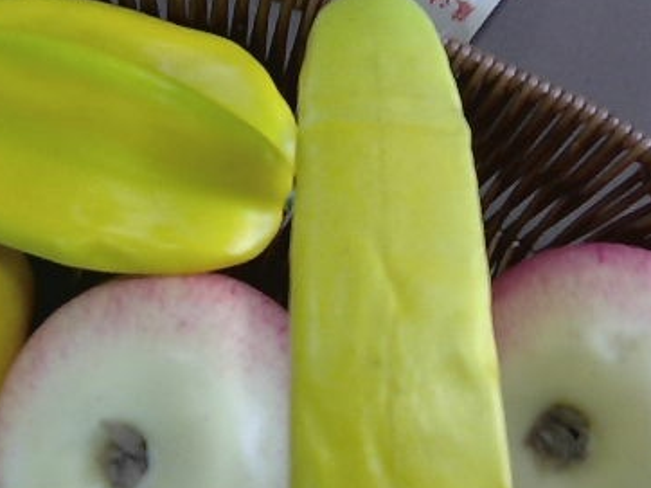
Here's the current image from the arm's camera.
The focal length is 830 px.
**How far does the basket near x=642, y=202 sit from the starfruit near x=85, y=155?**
14.6cm

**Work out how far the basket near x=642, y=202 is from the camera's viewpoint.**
22.6cm

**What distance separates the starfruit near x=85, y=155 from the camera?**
18.9cm

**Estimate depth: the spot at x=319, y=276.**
9.7cm

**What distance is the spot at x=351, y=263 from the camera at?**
9.6cm

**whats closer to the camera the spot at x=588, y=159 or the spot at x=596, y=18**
the spot at x=588, y=159

